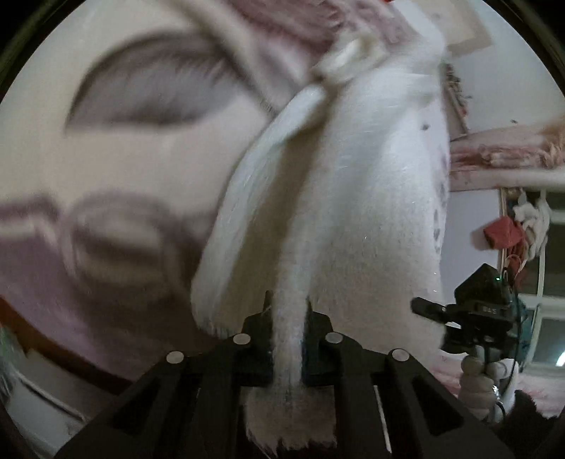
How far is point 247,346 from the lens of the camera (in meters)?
0.08

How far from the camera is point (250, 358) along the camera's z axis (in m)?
0.08

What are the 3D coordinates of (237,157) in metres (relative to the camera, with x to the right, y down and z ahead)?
(-0.048, -0.084, 0.205)

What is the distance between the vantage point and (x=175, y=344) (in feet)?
0.58

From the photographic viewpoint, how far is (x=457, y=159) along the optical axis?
4.062 ft

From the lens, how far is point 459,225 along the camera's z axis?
1258mm

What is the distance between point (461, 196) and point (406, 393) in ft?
6.28

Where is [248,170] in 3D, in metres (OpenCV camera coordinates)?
(-0.033, -0.064, 0.190)

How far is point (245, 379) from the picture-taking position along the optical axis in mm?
70

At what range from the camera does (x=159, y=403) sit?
0.05m

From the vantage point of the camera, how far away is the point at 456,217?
1301 millimetres

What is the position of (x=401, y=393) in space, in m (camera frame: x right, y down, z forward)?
(0.037, 0.049, 0.049)

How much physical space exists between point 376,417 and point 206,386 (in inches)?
2.12

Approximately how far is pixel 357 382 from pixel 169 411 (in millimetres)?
61

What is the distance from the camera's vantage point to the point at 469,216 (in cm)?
119.9
